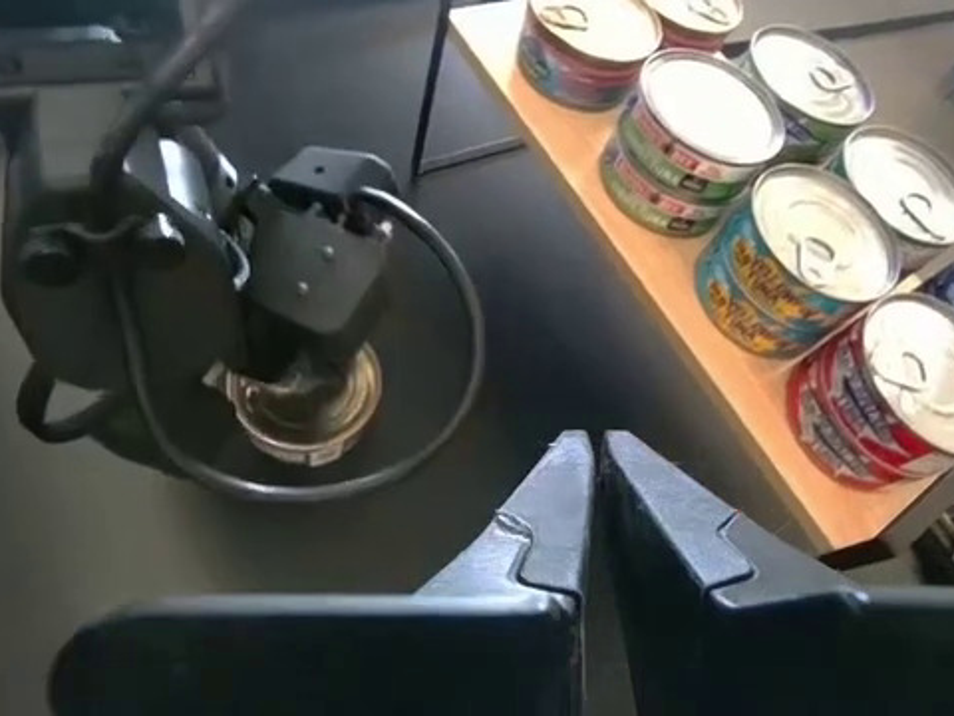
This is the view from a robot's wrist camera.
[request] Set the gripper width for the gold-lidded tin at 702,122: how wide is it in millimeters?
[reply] 79 mm
